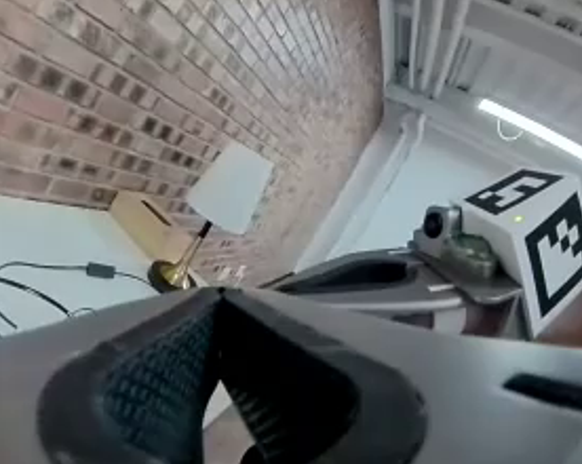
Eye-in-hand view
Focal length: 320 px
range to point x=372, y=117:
3.3 m
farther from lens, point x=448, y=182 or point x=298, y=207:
Point x=448, y=182
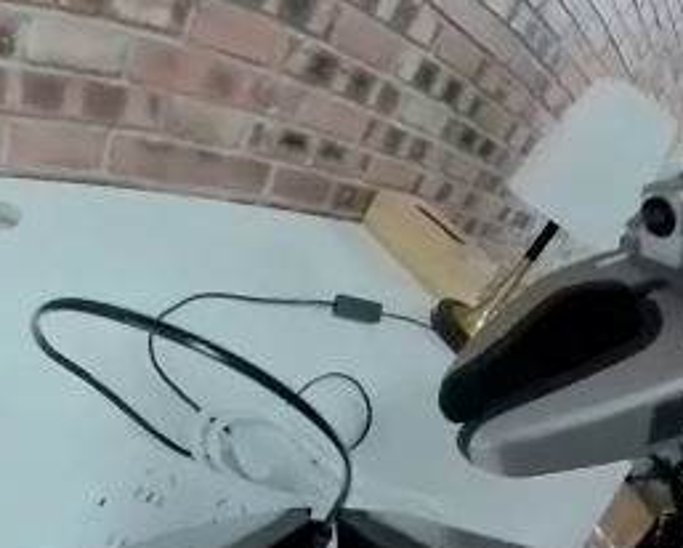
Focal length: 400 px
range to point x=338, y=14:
0.5 m
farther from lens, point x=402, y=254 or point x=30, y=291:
Point x=402, y=254
